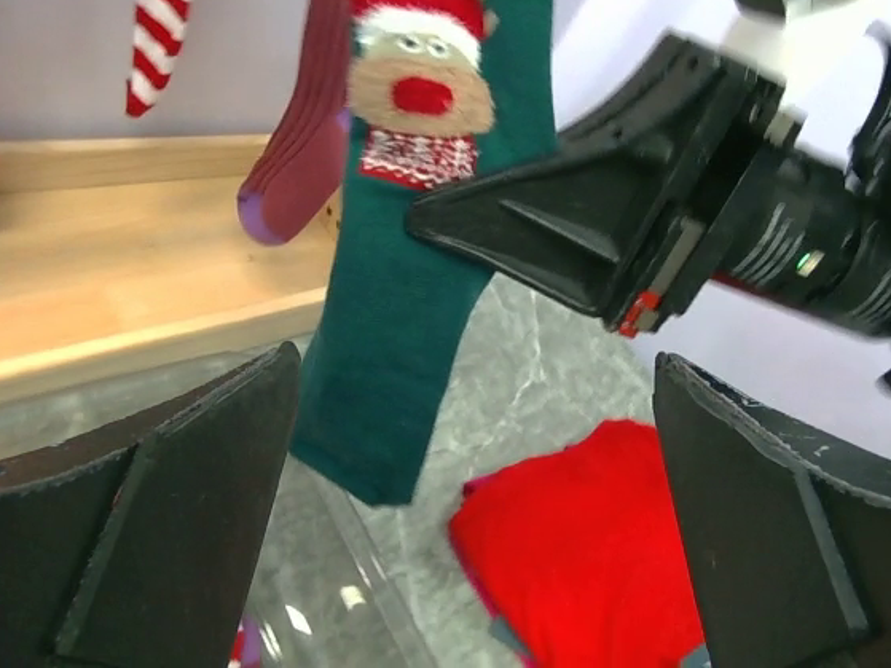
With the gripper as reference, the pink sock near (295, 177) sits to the left.
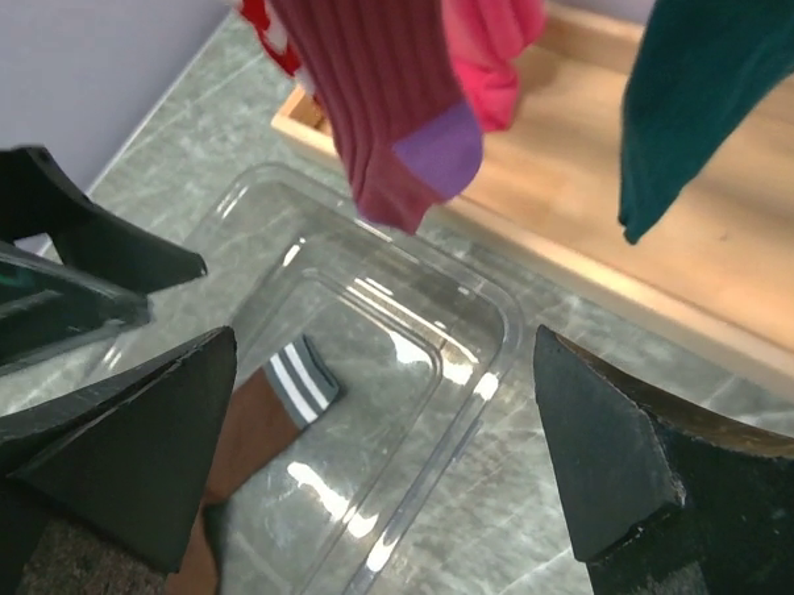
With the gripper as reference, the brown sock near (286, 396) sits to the left.
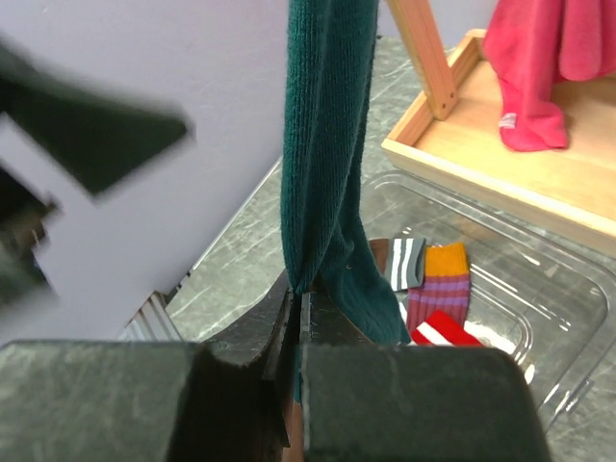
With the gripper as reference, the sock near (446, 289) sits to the right.
